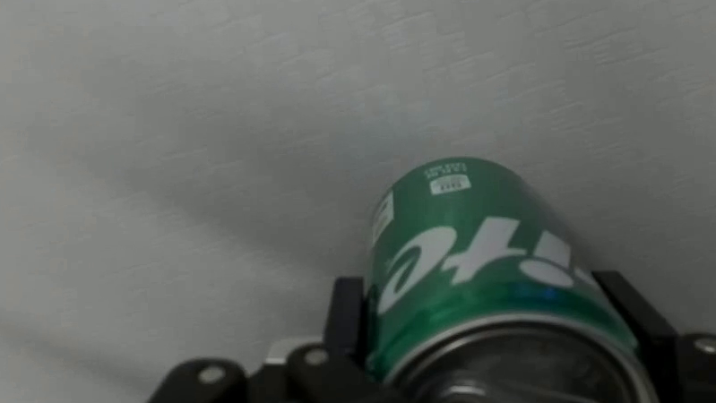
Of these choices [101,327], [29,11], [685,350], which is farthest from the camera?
[101,327]

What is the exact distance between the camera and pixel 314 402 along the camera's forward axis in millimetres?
106

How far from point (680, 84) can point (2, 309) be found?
0.796ft

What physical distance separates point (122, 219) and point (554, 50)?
151 mm

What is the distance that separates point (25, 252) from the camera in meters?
0.227

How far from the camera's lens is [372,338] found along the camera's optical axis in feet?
0.462

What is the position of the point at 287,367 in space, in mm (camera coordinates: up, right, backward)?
(-31, -13, -121)

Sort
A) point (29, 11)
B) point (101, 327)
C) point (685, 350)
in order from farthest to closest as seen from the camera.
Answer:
1. point (101, 327)
2. point (29, 11)
3. point (685, 350)

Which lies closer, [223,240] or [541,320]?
[541,320]

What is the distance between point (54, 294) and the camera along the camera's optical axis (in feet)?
0.761

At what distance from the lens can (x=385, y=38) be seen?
0.203 metres

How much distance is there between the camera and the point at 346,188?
0.218m

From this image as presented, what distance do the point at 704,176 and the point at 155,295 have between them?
192mm

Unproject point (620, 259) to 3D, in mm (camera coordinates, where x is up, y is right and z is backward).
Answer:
(-20, 91, -226)

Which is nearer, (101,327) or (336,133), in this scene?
(336,133)

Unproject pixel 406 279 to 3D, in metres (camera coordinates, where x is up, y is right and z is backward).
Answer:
(-0.018, 0.011, -0.146)

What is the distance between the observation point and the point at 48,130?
0.212 metres

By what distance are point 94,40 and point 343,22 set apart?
0.076 meters

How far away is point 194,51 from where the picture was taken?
20.4 cm

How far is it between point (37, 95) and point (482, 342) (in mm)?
162

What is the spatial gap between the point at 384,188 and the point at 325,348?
3.95 inches

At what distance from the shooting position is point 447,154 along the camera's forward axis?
21.4cm
